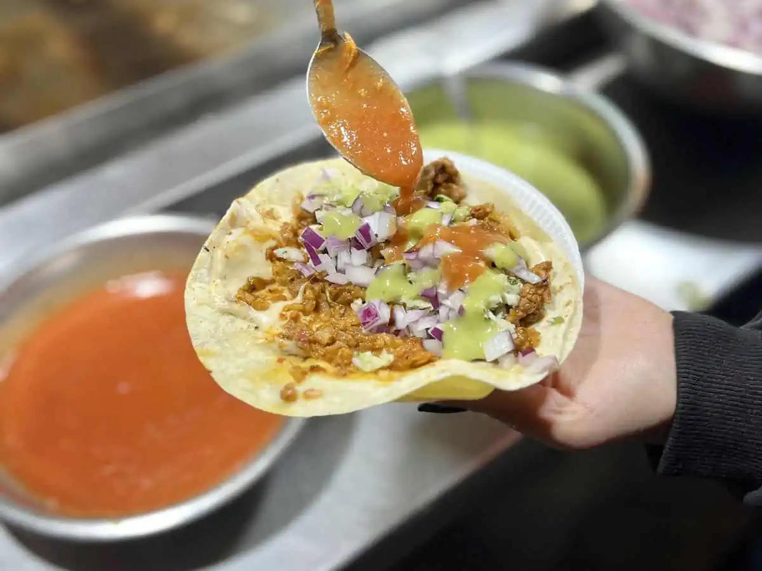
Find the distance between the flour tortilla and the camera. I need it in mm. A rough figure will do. 391 millimetres.
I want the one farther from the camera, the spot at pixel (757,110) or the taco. The spot at pixel (757,110).
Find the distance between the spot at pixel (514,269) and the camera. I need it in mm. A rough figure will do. 394 millimetres.
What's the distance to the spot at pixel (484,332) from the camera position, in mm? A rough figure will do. 378 millimetres.
